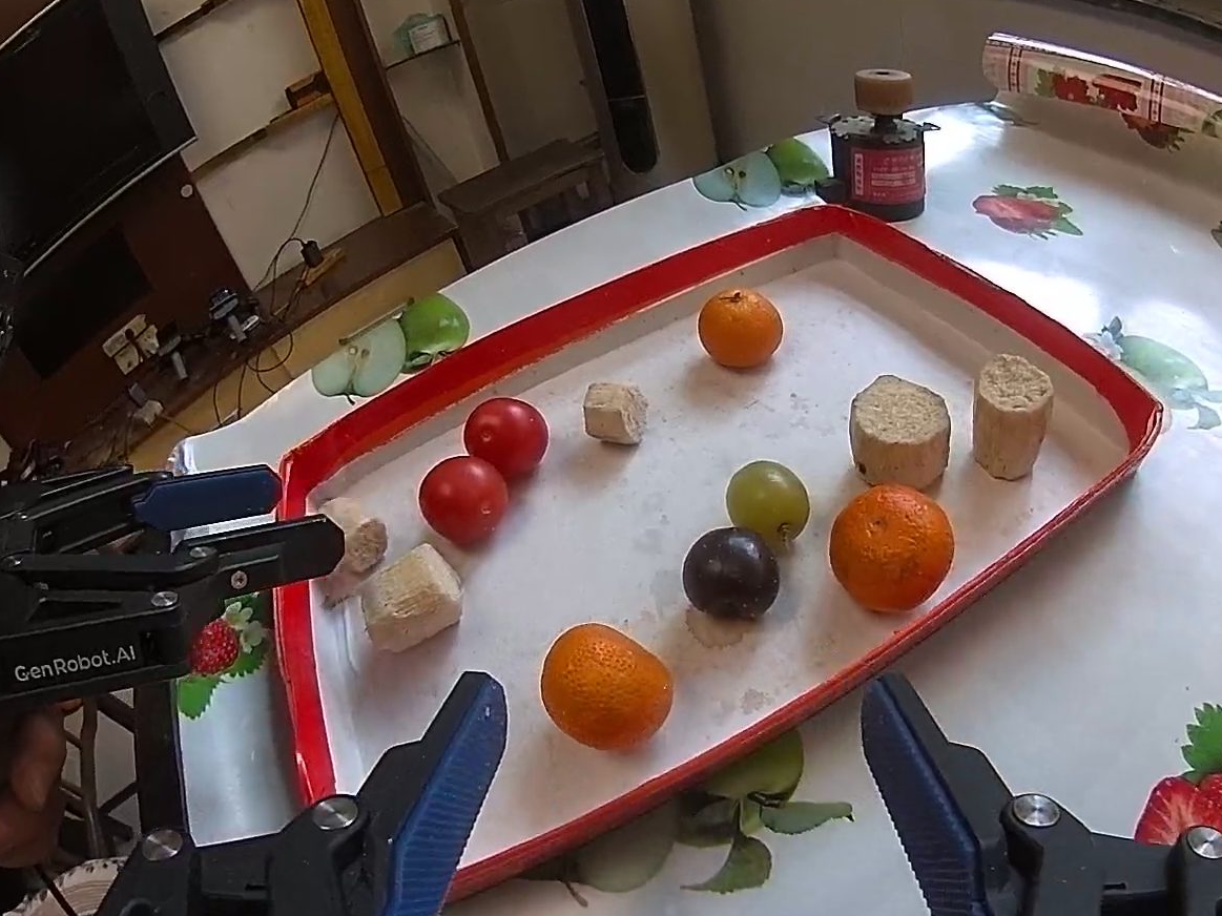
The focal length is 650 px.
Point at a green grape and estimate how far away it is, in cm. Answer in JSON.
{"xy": [769, 498], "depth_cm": 19.4}
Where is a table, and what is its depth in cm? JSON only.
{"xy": [1189, 527], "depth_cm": 17.9}
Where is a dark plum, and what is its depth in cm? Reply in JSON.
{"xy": [729, 575], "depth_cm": 17.9}
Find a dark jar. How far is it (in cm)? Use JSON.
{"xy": [879, 154], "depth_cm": 31.5}
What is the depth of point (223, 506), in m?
0.193
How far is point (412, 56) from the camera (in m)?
1.415
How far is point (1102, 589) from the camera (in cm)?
17.5
